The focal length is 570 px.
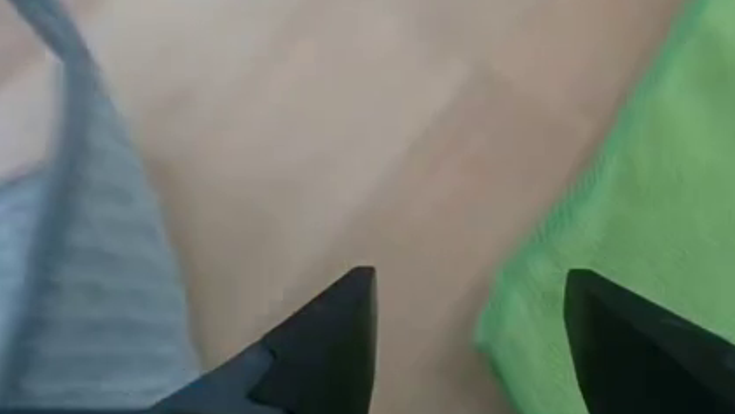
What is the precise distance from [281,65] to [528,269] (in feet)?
0.283

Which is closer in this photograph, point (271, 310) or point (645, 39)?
point (271, 310)

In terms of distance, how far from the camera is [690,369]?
0.208 ft

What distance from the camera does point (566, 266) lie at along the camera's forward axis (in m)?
0.140

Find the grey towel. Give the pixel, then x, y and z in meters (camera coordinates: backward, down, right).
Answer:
(7, 297), at (-0.132, 0.020, -0.080)

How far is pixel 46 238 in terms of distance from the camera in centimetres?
13.2

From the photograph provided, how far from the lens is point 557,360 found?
131mm

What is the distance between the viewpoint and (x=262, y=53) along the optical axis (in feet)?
0.526

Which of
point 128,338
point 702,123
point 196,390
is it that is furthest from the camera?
point 702,123

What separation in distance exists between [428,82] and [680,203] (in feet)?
0.251

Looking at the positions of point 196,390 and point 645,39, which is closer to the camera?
point 196,390

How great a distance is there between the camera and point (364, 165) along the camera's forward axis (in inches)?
5.88

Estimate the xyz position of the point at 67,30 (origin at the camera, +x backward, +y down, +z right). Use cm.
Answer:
(-15.6, -4.7, -7.9)

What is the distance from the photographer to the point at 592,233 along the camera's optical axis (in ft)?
0.472

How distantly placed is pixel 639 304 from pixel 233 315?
0.291 feet

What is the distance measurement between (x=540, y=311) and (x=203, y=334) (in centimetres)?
8.0

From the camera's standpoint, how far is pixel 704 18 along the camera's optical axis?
0.564 feet

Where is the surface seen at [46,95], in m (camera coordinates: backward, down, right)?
(-0.153, -0.029, -0.083)
